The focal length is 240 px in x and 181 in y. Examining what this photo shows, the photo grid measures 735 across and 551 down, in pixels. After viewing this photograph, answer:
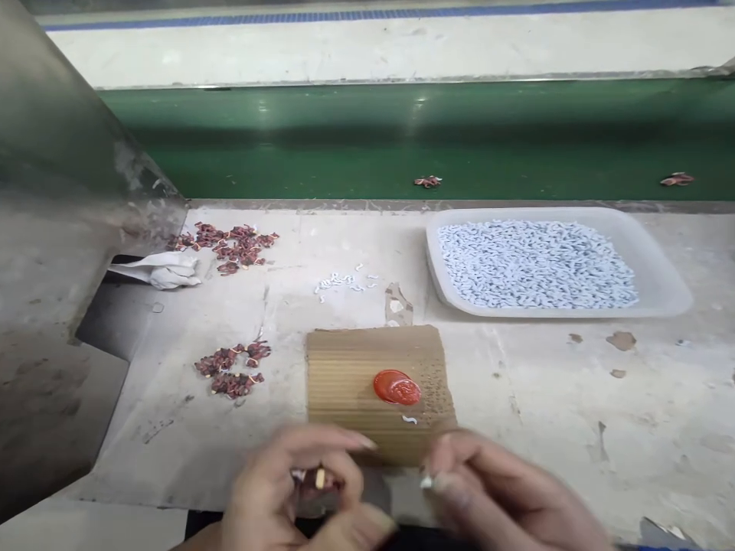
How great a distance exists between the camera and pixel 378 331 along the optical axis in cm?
27.4

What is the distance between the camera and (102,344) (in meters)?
0.198

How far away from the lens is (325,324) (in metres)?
0.266

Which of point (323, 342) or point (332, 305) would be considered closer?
point (323, 342)

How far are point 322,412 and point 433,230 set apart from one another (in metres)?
0.269

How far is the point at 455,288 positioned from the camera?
0.274m

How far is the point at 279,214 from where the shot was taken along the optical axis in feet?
1.050

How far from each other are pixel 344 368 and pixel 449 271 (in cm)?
16.8

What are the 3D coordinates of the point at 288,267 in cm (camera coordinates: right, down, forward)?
(-9.7, -1.3, 28.8)

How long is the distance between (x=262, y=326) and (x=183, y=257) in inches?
5.61

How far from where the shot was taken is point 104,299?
218 mm

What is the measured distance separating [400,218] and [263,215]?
0.617 feet

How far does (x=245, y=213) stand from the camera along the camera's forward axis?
0.309 metres

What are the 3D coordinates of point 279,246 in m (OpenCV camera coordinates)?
(-0.113, -0.050, 0.298)

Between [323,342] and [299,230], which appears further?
[299,230]

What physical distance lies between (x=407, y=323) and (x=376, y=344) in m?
0.047

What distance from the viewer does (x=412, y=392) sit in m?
0.222

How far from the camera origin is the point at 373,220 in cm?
34.6

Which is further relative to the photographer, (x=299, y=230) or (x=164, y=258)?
(x=299, y=230)

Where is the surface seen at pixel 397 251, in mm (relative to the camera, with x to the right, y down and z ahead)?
(34, -41, 334)

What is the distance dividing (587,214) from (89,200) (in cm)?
51.6
